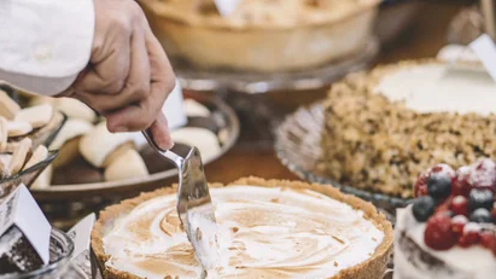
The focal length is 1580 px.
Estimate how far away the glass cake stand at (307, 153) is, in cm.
171.3
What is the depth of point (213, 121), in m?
1.63
